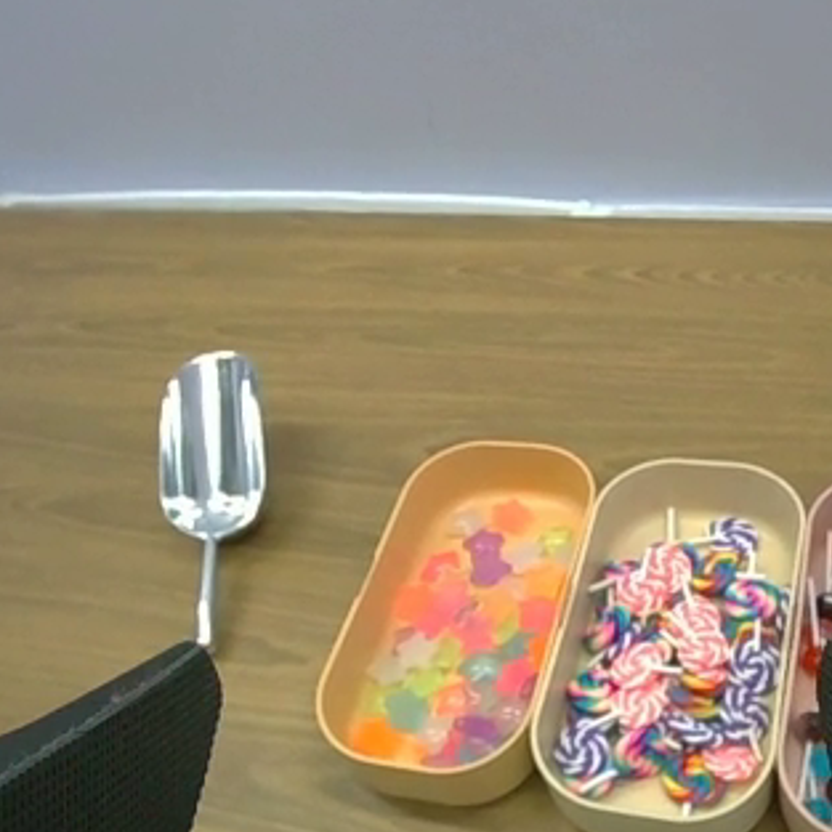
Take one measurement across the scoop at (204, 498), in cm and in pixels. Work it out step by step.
Physical size ≈ 5.7 cm
Edge pixels: (160, 501), (263, 495)
Apparent size = √((263 − 160)² + (501 − 495)²) = 103 px
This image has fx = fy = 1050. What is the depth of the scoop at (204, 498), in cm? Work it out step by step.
Distance = focal length × physical size ÷ apparent size = 1050 × 5.7 ÷ 103 = 58.1 cm
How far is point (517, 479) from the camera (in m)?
0.565
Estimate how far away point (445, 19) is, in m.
0.694
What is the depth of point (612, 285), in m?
0.692
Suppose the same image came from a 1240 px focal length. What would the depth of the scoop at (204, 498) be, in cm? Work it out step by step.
Distance = focal length × physical size ÷ apparent size = 1240 × 5.7 ÷ 103 = 68.6 cm
